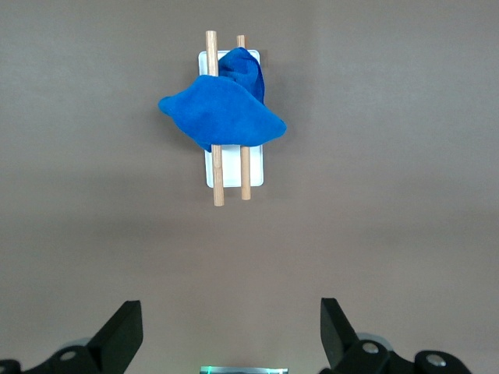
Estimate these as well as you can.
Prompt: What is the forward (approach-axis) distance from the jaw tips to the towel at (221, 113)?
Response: The towel at (221, 113) is 0.252 metres ahead.

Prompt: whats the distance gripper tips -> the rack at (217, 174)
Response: The gap is 0.290 metres.

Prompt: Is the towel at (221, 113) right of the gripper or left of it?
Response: It's left for the towel at (221, 113).

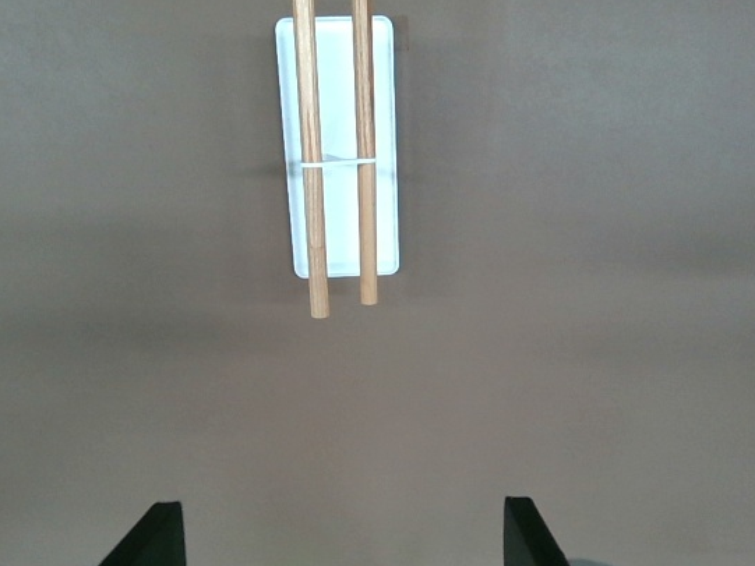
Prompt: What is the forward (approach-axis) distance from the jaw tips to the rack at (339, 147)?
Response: The rack at (339, 147) is 0.345 metres ahead.

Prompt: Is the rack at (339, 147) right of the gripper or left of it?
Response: It's left for the rack at (339, 147).

